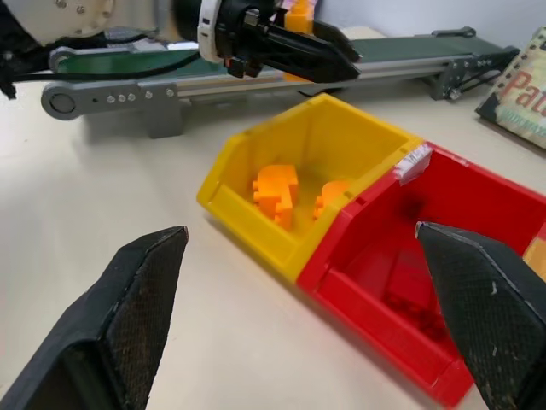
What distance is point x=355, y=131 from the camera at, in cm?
about 33 cm
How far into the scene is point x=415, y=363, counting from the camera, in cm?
about 19 cm
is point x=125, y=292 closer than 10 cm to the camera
yes
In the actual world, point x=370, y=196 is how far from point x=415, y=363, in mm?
about 107 mm
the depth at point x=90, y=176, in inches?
about 13 in
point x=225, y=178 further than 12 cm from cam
yes
